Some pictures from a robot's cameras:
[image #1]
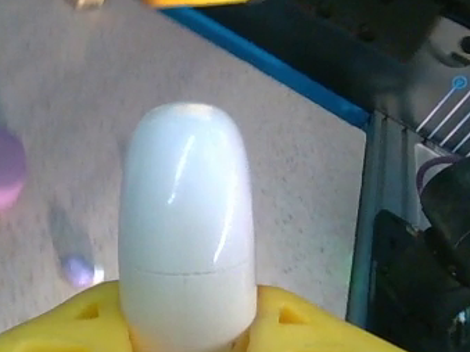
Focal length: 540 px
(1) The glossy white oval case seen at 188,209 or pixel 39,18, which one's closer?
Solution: The glossy white oval case seen at 188,209.
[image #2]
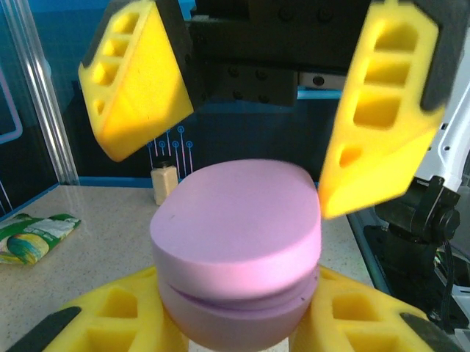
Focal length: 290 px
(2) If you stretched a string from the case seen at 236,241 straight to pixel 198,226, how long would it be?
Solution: Approx. 0.010 metres.
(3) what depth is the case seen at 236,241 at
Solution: Approx. 0.056 metres.
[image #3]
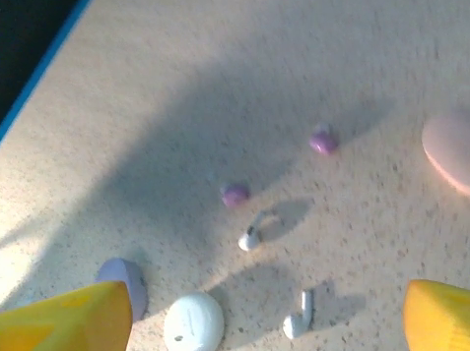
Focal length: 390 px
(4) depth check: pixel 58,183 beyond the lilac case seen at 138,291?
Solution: Yes.
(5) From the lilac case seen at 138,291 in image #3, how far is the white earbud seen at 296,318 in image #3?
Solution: Approx. 0.148 metres.
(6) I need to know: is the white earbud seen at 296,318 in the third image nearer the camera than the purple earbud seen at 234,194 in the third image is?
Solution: Yes.
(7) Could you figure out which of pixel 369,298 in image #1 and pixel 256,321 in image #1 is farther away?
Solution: Pixel 369,298 in image #1.
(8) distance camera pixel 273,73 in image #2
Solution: Approx. 0.140 metres.
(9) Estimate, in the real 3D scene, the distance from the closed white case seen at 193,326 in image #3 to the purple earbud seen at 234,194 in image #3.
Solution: Approx. 0.105 metres.
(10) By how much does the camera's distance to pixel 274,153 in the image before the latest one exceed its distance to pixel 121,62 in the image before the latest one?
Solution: Approx. 0.597 metres.
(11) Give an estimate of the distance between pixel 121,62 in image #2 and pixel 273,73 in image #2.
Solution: Approx. 0.070 metres.
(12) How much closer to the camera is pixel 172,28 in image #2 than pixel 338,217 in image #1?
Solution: 0.398 metres.
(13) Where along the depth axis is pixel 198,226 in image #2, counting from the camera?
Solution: Approx. 0.063 metres.
